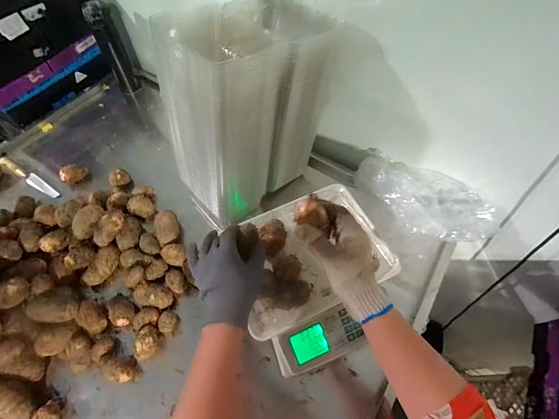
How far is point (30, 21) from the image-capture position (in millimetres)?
672

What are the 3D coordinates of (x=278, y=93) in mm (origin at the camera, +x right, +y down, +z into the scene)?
(-3, -187, 465)

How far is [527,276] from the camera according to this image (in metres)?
0.68

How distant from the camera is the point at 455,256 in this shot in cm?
75.4

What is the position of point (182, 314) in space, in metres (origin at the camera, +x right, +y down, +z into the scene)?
(-0.187, 0.202, 0.543)

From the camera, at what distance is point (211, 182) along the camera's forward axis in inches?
20.40

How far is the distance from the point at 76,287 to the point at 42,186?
12.41 inches

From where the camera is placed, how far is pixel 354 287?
0.35 meters

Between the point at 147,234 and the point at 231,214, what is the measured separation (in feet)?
0.60

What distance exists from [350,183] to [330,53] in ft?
1.03

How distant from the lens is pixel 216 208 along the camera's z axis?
577 millimetres

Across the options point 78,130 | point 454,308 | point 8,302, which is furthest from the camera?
point 454,308

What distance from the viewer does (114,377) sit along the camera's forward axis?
0.46m

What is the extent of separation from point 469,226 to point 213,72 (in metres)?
0.53

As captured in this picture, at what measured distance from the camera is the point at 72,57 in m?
0.79

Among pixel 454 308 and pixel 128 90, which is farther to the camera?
pixel 454 308

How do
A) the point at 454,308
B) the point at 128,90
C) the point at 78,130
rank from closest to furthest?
the point at 78,130 < the point at 128,90 < the point at 454,308

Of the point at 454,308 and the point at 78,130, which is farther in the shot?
the point at 454,308

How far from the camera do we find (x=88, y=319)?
1.634 ft

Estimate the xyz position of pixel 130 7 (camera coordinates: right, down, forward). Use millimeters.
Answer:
(-402, -543, 749)

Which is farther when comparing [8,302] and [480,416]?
[8,302]

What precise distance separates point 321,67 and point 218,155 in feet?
0.76

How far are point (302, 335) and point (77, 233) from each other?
477 millimetres
